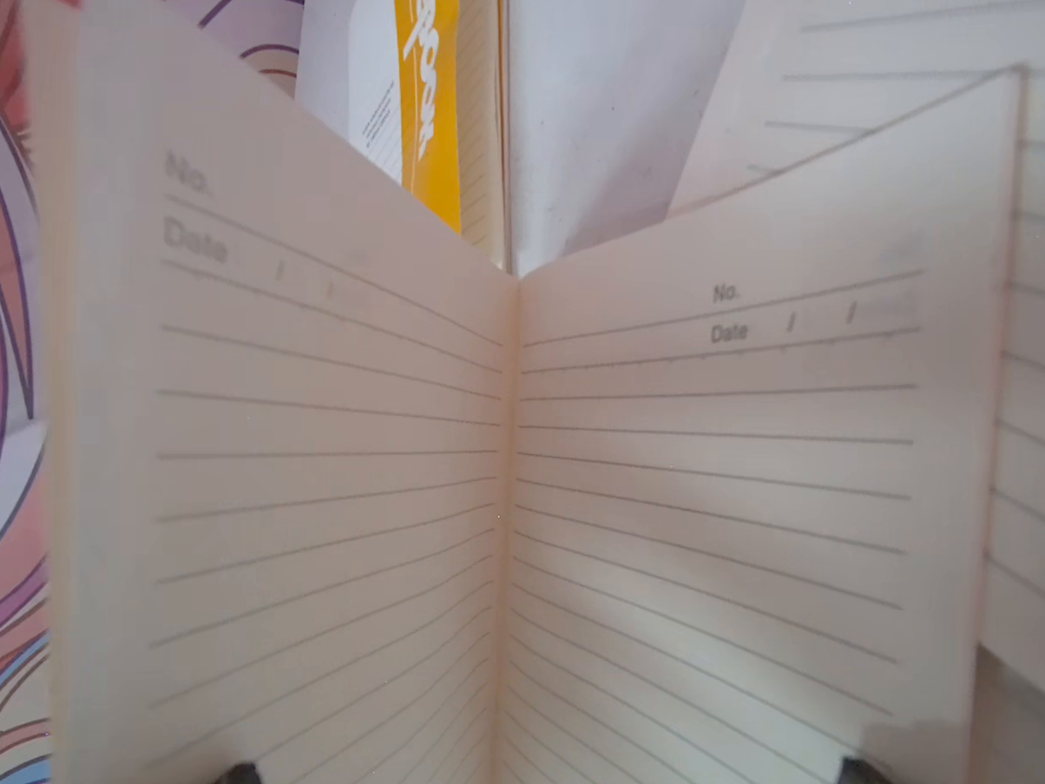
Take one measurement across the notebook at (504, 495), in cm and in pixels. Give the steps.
True size ~ 13.1 cm
Opposite edges: (50, 462), (983, 530)
Size in pixels = sqrt((983 - 50)**2 + (530 - 462)**2) = 935 px
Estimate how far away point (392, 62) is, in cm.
28.5
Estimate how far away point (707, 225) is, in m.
0.135
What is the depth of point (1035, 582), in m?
0.089
